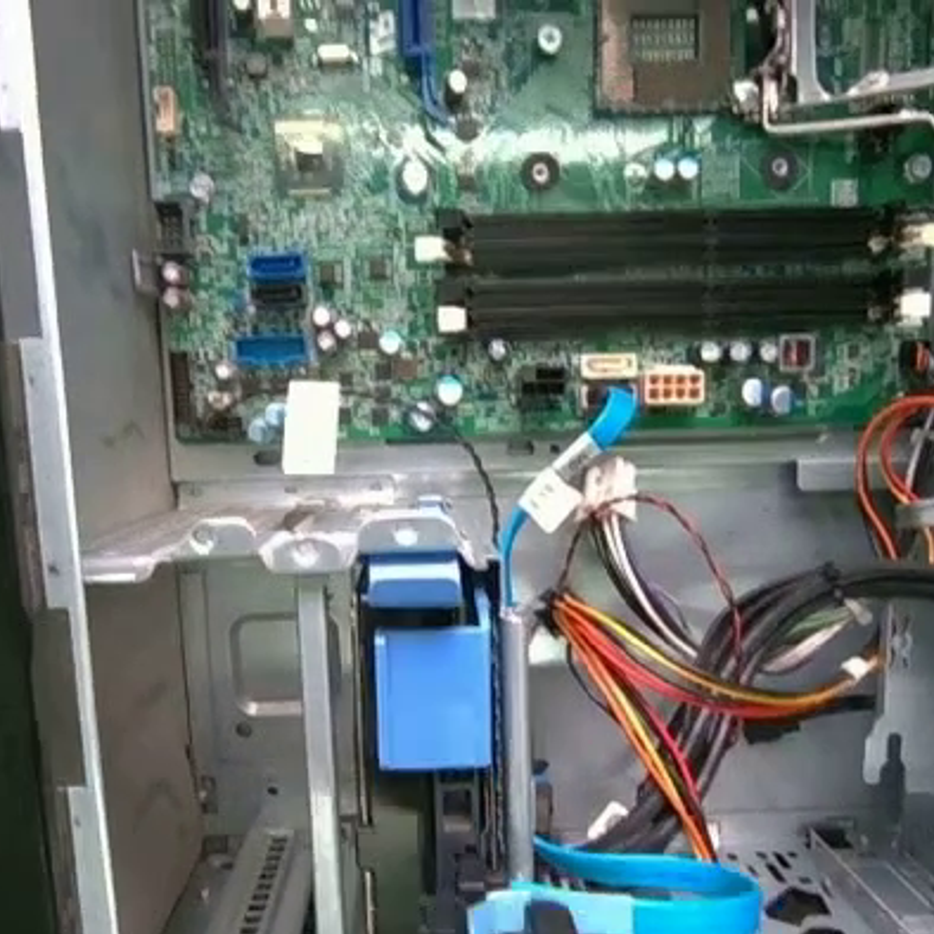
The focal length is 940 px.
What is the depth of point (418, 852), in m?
0.181
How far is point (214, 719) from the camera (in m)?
0.331
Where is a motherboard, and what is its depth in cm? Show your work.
Pixel: (470, 212)
Edge pixels: (159, 223), (929, 208)
Apparent size = √((929 - 159)² + (223 - 208)²) = 770 px
True size ≈ 23.4 cm
Depth = focal length × true size / apparent size = 940 × 23.4 / 770 = 28.6 cm
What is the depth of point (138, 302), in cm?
28.0
